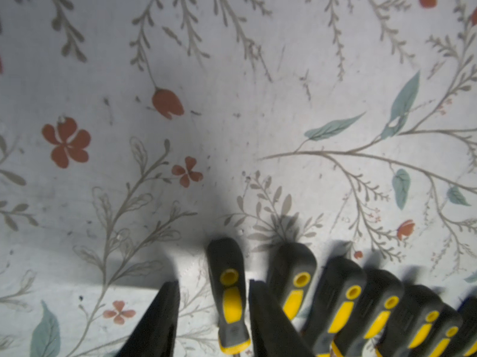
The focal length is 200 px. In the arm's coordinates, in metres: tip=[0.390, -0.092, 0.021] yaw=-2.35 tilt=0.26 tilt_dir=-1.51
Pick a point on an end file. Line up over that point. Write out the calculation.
End file: at (230, 296)
Spot straight below the gripper: (211, 291)
Gap right in the picture ~ 0.006 m
Gap up in the picture ~ 0.006 m, ignoring height (the point only appears below the landing spot because of the viewpoint)
Picture right, in the arm's axes = (cos(yaw), sin(yaw)) = (cos(-2.35), sin(-2.35)) = (-0.703, -0.711)
Picture up, in the arm's axes = (-sin(yaw), cos(yaw)) = (0.711, -0.703)
Move = gap right * picture right + gap up * picture up = 0.006 * (-0.703, -0.711) + 0.006 * (0.711, -0.703) = (0.000, -0.008) m
New position = tip + move = (0.390, -0.092) + (0.000, -0.008) = (0.390, -0.100) m
Length of the move = sqrt(0.000**2 + (-0.008)**2) = 0.008 m
Lined up before the move (within 0.02 m)? 0.008 < 0.02, so yes
